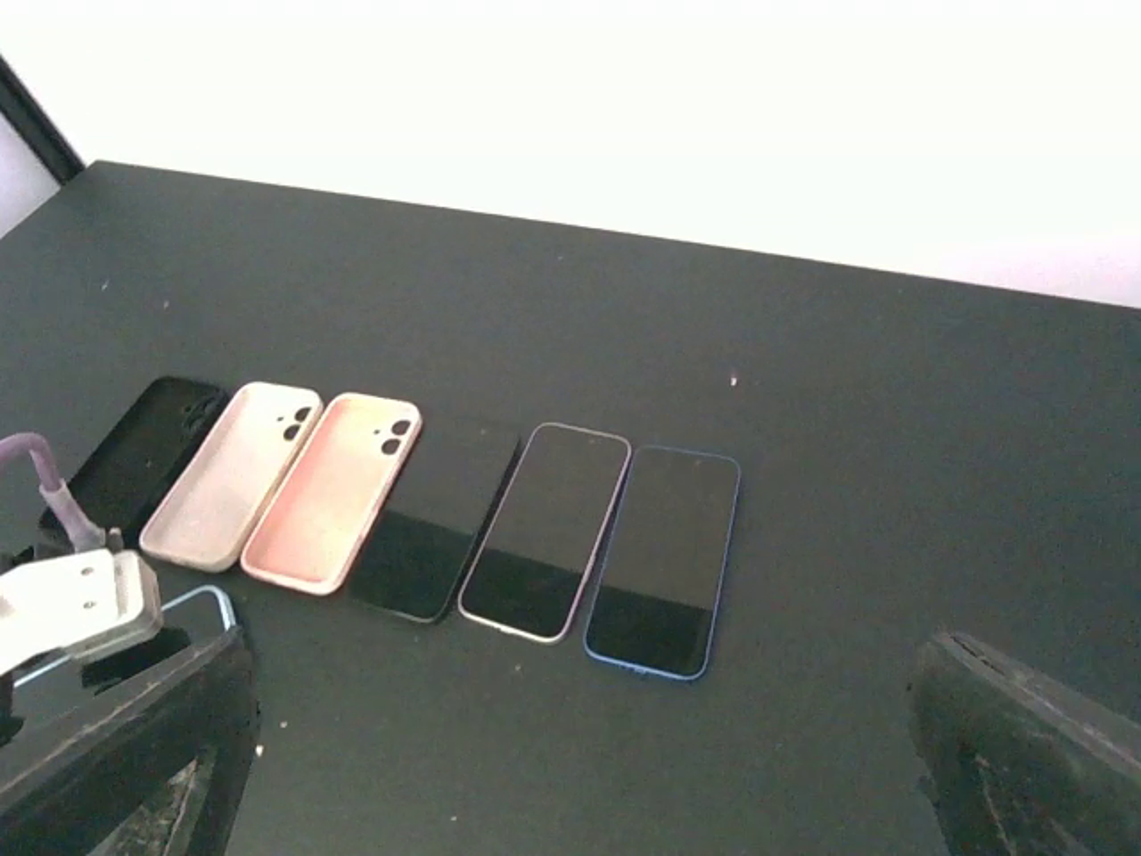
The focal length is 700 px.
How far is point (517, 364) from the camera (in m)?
0.541
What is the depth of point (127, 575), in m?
0.348
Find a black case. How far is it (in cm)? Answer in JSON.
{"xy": [132, 468], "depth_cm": 52.0}
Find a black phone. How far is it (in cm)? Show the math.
Position in the image: (418, 551)
Edge pixels: (387, 611), (482, 423)
Size in pixels = √((482 - 387)² + (611 - 423)²) = 211 px
True size ≈ 14.5 cm
Distance = focal length · true size / size in pixels = 700 · 14.5 / 211 = 48.1 cm
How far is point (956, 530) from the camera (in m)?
0.418
